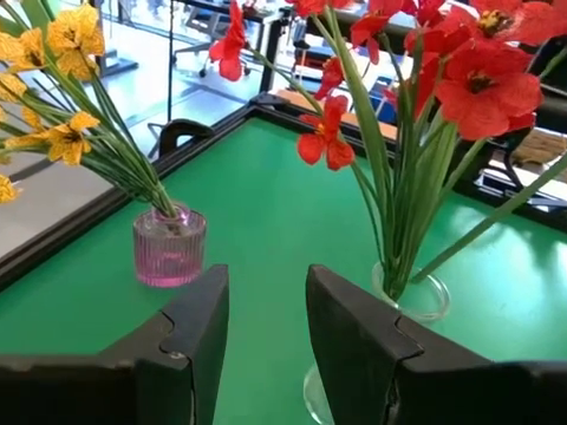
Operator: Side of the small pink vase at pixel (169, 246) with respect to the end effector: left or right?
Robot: Left
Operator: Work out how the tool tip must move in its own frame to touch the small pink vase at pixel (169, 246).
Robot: Left 6.5 cm / down 8.3 cm / forward 20.9 cm
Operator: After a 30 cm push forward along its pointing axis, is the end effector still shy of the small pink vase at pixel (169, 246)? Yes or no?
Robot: No
